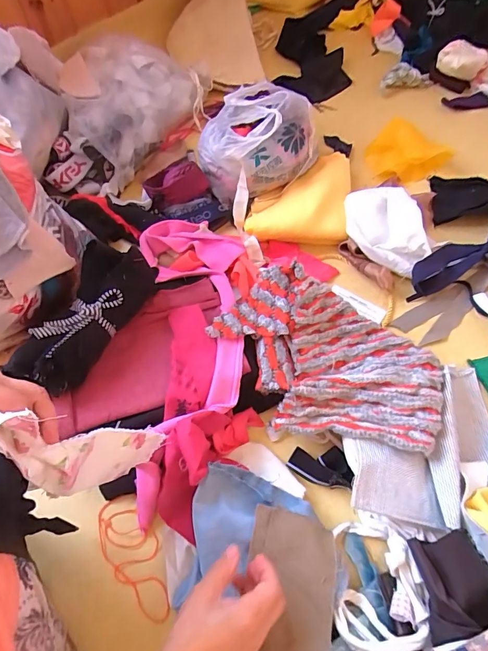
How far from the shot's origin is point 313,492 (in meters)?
0.515

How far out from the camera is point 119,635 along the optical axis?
465 millimetres

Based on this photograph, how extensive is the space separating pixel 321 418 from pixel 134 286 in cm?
29.7

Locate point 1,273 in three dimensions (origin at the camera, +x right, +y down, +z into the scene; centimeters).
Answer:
(-27.3, -5.8, 43.9)

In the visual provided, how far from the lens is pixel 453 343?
607mm

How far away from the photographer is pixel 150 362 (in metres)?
0.525

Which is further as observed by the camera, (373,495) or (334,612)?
(373,495)

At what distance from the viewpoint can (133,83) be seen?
0.869 m

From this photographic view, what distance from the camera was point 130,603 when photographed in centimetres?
48.3

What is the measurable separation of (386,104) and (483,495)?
0.788 m

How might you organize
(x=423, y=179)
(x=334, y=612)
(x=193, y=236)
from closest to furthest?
(x=334, y=612) < (x=193, y=236) < (x=423, y=179)

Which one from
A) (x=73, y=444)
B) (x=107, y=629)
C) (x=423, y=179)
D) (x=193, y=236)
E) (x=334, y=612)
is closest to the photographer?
(x=73, y=444)

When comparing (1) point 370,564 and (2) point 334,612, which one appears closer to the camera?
(2) point 334,612

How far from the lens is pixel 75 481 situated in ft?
1.274

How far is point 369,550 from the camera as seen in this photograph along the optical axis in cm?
48.4

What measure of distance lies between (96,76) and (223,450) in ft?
2.960

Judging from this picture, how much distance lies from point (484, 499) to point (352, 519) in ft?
0.494

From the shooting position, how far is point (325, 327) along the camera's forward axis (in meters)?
0.543

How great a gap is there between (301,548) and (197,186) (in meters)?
0.582

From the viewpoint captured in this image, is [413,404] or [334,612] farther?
[413,404]

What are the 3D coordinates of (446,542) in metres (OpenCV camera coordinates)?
(0.215, 0.232, 0.438)

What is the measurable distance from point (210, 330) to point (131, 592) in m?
0.340

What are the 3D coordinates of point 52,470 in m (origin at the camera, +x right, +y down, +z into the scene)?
(-0.177, 0.134, 0.359)
